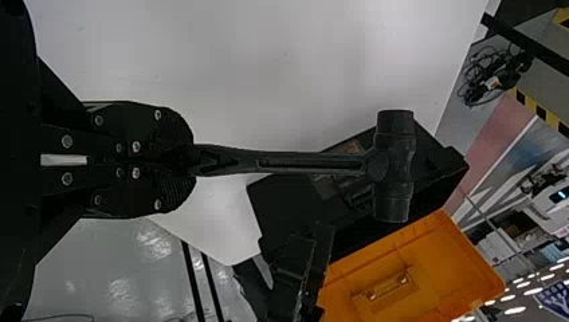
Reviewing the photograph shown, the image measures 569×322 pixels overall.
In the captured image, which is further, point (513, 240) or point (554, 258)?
point (513, 240)

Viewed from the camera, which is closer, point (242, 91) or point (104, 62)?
point (104, 62)

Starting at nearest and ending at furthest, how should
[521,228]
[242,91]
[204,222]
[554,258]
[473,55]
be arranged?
[242,91] < [204,222] < [473,55] < [554,258] < [521,228]

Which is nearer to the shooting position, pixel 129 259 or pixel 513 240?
pixel 129 259

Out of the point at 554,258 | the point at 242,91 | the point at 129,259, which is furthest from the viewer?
the point at 554,258

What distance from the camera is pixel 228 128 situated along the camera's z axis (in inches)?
15.54

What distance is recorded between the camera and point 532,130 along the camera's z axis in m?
3.612

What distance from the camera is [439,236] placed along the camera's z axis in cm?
60.1

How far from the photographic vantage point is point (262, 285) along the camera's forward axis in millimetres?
1904

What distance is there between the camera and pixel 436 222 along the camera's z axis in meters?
0.616

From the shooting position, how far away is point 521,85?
2.239 metres

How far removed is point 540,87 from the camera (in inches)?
83.19

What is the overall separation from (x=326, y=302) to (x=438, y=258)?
9.43 inches

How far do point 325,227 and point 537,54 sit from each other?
1.516 metres

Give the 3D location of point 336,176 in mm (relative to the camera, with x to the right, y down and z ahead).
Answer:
(83, 27, 472)

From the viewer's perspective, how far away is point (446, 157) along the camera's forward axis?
18.04 inches

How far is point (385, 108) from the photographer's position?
50.7 cm

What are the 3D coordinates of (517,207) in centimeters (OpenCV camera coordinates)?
(588.9, 120.6, 729.4)

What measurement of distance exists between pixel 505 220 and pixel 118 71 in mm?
9748

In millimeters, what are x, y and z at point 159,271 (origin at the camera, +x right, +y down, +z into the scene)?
(-1004, 897, 2313)

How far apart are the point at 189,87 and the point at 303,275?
0.231 metres

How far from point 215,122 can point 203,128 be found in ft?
0.056

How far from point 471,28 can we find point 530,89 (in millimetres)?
2371
